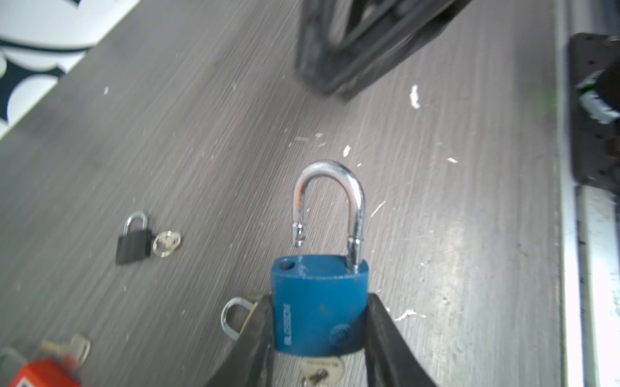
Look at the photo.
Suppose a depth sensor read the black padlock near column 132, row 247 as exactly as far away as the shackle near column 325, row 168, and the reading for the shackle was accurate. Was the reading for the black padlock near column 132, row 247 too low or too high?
Too low.
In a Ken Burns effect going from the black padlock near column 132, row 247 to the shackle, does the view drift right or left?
Right.
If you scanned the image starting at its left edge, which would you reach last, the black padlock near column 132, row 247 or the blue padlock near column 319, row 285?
The blue padlock.
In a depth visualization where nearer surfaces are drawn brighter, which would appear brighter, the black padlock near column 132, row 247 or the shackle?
The shackle.
